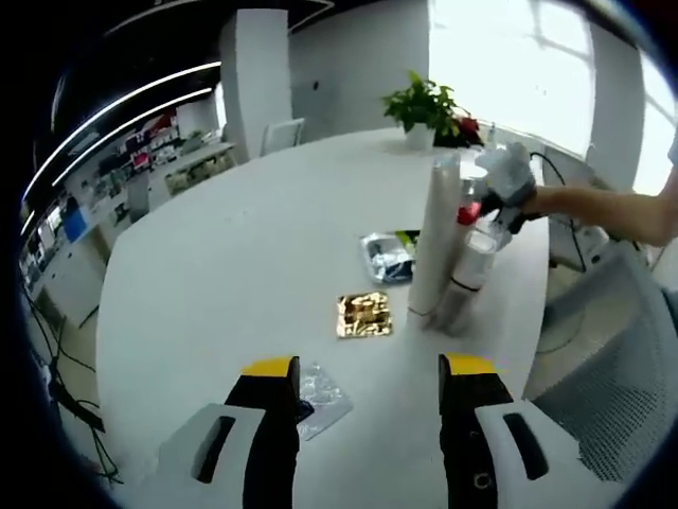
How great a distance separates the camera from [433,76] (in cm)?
160.0

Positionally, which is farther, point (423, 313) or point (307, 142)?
point (307, 142)

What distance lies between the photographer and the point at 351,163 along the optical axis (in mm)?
729

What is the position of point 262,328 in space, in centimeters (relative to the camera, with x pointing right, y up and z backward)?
(-12.0, -8.2, -24.6)

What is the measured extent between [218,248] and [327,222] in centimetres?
22.5

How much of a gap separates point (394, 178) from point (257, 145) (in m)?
2.30

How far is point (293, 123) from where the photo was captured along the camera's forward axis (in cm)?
111.1

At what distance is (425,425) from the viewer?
0.16 meters

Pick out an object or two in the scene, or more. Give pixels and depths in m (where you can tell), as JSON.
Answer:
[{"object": "potted plant", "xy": [424, 105], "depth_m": 0.778}, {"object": "clear sachet", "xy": [318, 398]}, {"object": "tall white bottle", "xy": [435, 240], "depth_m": 0.157}, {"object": "shorter white bottle", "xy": [471, 260], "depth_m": 0.165}, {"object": "small gold sachet", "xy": [363, 315], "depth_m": 0.260}]

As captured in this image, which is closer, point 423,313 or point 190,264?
point 423,313

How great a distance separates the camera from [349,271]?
31.7cm

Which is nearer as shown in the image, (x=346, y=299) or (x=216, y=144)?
(x=346, y=299)

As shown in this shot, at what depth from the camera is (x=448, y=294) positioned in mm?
199

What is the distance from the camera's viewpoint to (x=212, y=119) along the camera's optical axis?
339.3 centimetres

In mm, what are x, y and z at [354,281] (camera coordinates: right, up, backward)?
(-9, -28, -303)

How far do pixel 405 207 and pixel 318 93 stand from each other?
9.325ft

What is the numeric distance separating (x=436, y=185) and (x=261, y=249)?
0.32 metres

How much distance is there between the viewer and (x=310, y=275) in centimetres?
31.4
